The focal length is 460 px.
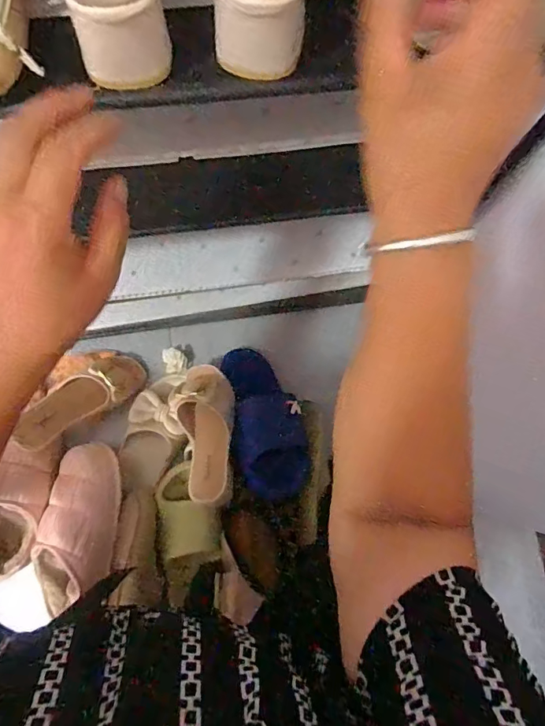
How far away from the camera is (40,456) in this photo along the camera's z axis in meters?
0.725

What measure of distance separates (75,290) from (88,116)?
0.289ft

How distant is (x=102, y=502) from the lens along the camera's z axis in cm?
67.7

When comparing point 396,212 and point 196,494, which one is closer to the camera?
point 396,212

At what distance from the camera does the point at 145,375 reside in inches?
32.00

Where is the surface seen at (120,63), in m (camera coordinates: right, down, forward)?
(-0.087, -0.171, 0.260)

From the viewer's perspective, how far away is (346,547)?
11.98 inches

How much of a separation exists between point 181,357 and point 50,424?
236 mm

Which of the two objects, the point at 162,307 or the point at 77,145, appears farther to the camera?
the point at 162,307

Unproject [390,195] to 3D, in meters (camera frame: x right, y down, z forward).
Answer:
(0.058, -0.083, 0.225)

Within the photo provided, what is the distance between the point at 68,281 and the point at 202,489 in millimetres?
484

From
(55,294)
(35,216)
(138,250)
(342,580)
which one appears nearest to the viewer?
(35,216)

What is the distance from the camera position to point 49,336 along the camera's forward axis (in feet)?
0.824

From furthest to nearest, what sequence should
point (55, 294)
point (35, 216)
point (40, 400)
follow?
point (40, 400) → point (55, 294) → point (35, 216)

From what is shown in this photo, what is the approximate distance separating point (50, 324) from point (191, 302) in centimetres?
54.0

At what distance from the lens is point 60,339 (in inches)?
10.09

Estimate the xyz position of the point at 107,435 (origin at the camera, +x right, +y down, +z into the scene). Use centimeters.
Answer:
(-27.5, 12.1, 75.9)

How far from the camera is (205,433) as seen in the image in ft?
2.245

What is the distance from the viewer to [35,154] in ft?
0.715

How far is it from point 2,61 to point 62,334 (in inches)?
6.07

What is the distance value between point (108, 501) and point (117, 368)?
0.215m

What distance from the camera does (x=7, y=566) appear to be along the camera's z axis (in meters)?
0.684

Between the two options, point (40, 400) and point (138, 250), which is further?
point (40, 400)
